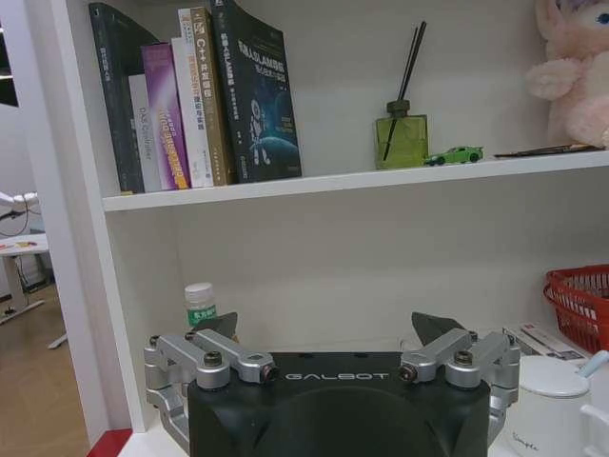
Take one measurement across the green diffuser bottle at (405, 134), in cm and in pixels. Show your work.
Actual size ~ 8.9 cm
Opposite edges: (376, 134), (427, 134)
Size in the image = 427 - 376 = 51 px
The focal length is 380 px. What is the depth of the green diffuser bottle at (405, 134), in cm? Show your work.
Depth = focal length * actual size / size in the image = 380 * 8.9 / 51 = 66.3 cm
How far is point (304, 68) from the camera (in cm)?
67.5
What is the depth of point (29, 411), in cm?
195.2
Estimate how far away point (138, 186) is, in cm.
55.0
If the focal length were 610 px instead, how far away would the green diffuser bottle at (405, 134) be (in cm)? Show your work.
Depth = focal length * actual size / size in the image = 610 * 8.9 / 51 = 106.5 cm
